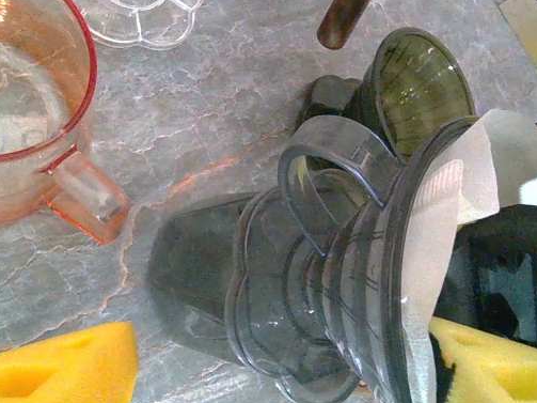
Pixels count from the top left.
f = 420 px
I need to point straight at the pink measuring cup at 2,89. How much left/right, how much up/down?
Along its own axes, the gripper should go toward the pink measuring cup at 2,89 by 13.3 cm left and 2.5 cm up.
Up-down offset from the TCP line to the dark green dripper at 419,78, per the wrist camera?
Relative to where the jaws point in the wrist view, the dark green dripper at 419,78 is 1.1 cm up.
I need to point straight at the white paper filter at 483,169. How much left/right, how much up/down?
For the TCP to aim directly at the white paper filter at 483,169, the required in-plane correction is 4.8 cm right and 3.4 cm up.
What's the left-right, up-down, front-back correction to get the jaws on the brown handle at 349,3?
Reaching the brown handle at 349,3 means the fingers travel 5.1 cm right, 6.0 cm up and 22.5 cm forward.
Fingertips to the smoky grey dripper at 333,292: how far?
The smoky grey dripper at 333,292 sits 3.6 cm from the gripper's fingertips.
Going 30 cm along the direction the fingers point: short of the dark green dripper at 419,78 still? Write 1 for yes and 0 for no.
0
